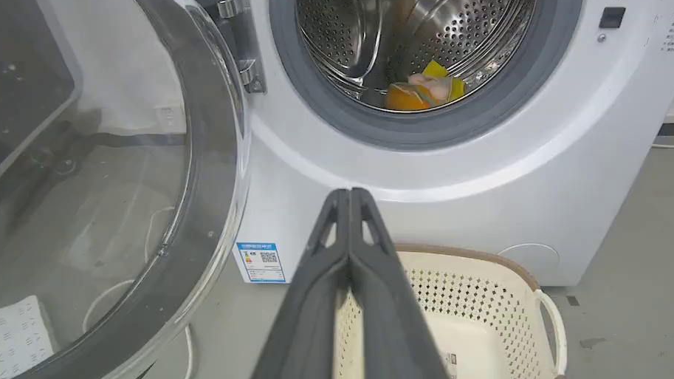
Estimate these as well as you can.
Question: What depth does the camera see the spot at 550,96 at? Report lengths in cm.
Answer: I'd say 42 cm.

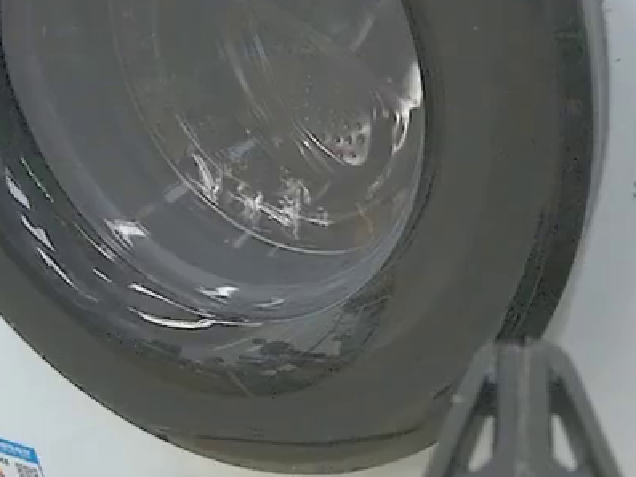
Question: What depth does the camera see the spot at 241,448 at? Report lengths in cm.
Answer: I'd say 54 cm.

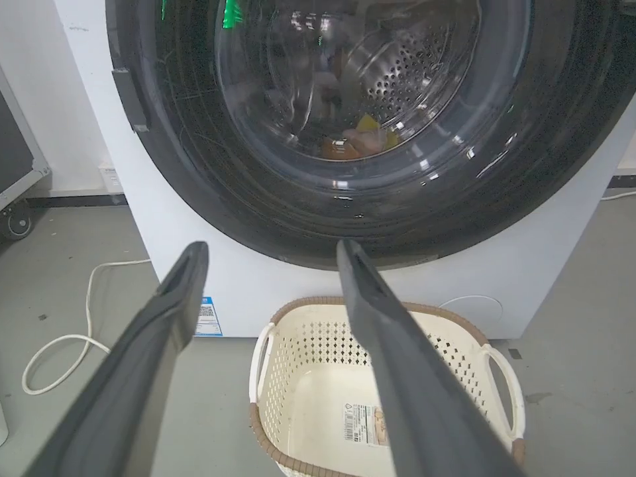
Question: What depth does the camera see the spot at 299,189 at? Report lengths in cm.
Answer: I'd say 40 cm.

